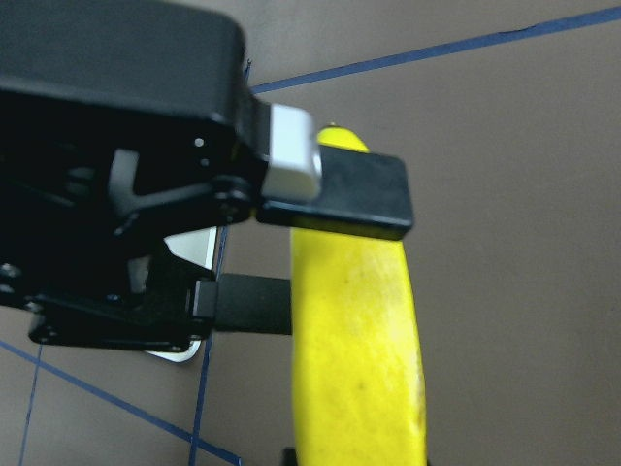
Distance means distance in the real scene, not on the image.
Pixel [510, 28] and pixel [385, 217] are 32.5 cm apart.
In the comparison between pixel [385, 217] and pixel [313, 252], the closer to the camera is pixel [385, 217].
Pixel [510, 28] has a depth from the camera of 35.2 cm.
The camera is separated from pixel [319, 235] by 12.9 cm.
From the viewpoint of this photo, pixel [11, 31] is 7.2 cm away.
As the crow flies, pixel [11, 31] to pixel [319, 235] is 8.4 cm.
